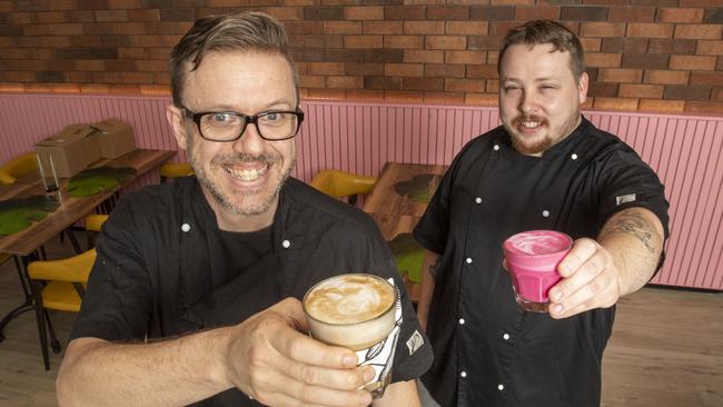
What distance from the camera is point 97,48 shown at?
5.05 metres

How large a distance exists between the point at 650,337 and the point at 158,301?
3.56m

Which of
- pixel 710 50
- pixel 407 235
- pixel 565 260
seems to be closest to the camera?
pixel 565 260

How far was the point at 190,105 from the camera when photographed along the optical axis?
4.64 ft

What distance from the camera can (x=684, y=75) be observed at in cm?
403

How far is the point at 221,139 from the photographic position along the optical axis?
4.47 ft

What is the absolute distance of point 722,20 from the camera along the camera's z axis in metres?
3.83

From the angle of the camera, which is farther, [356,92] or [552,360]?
[356,92]

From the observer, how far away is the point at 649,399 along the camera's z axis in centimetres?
334

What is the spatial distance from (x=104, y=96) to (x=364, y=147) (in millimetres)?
2464

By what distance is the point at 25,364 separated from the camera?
12.1 feet

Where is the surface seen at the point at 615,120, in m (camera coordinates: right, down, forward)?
(1.86, -0.61, 4.08)

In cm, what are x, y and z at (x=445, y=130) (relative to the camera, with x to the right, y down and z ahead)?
(67, -58, 446)

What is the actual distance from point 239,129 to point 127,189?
454 centimetres

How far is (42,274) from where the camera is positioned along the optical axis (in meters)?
3.20

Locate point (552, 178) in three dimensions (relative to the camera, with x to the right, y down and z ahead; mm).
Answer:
(683, -90, 1995)

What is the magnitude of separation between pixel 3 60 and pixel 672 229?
610cm

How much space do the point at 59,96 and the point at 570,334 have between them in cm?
499

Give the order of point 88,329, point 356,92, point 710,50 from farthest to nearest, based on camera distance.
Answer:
point 356,92, point 710,50, point 88,329

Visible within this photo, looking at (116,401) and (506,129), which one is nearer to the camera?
(116,401)

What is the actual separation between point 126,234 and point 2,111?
4851mm

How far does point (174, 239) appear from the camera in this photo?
151cm

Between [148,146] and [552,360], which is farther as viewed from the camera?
[148,146]
